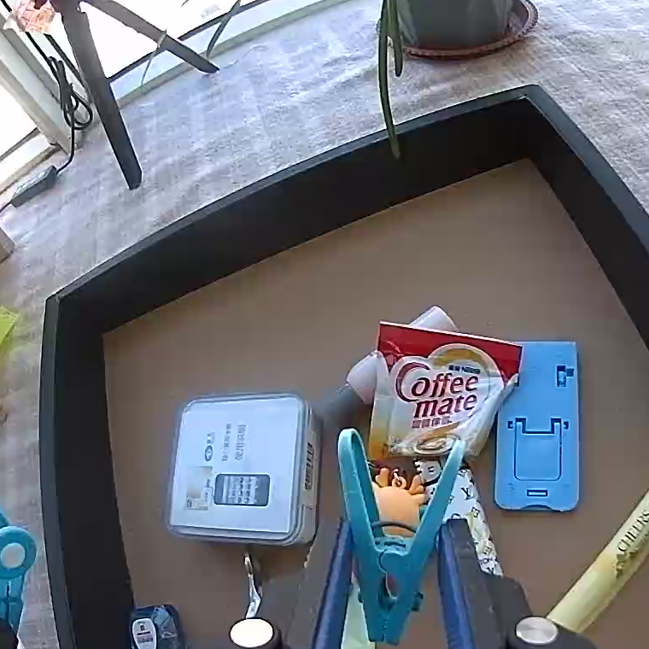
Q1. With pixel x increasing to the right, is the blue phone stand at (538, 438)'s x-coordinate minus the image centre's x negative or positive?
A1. positive

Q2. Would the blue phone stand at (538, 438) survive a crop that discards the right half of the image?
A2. no

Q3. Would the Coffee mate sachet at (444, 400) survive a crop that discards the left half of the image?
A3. yes

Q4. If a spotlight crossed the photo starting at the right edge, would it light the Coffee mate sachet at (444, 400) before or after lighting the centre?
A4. before

